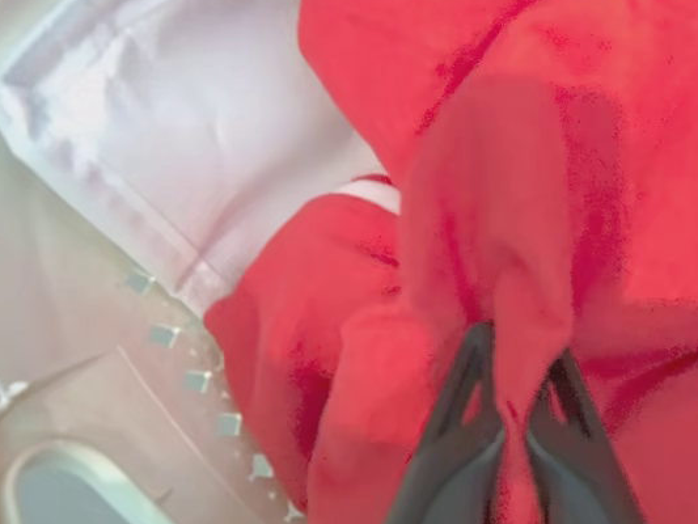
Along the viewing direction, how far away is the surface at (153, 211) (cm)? The depth is 16.8 centimetres.
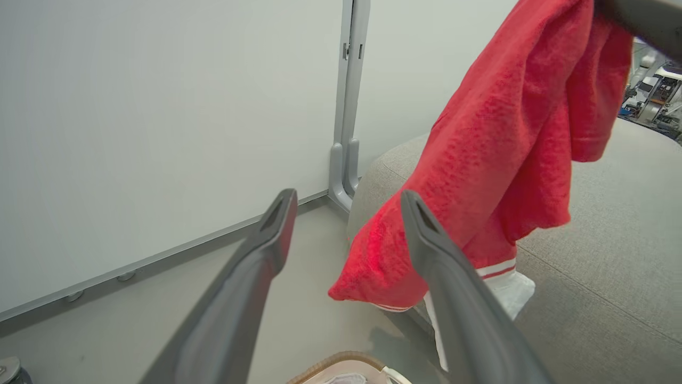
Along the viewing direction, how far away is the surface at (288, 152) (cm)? The depth is 69.5 centimetres.
